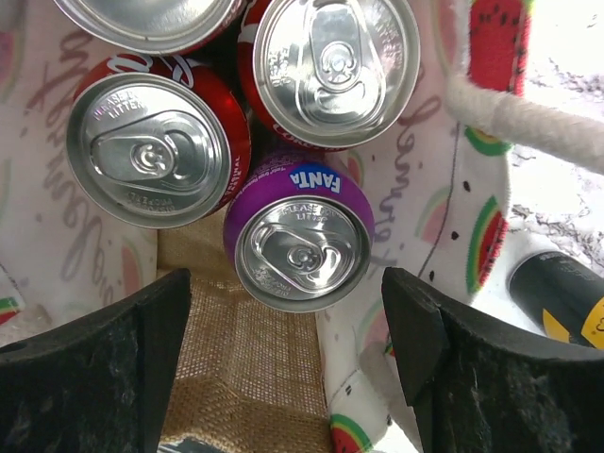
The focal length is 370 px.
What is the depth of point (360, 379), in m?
0.158
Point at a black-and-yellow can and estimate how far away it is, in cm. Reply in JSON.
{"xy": [559, 292], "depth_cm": 25.7}
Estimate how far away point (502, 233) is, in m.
0.105
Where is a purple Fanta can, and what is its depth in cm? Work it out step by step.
Pixel: (298, 222)
Opposite edges: (250, 177), (351, 289)
Span in the image = √((351 - 250)² + (289 - 177)²) = 151 px
Actual span ≈ 6.2 cm
Depth = focal length · actual span / span in the image = 370 · 6.2 / 151 = 15.2 cm
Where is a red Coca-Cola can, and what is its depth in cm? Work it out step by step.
Pixel: (160, 146)
Opposite edges: (66, 141), (249, 141)
Span in the image = 249 - 66 = 183 px
Actual span ≈ 5.9 cm
Depth = focal length · actual span / span in the image = 370 · 5.9 / 183 = 11.9 cm
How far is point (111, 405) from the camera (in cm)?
8.5
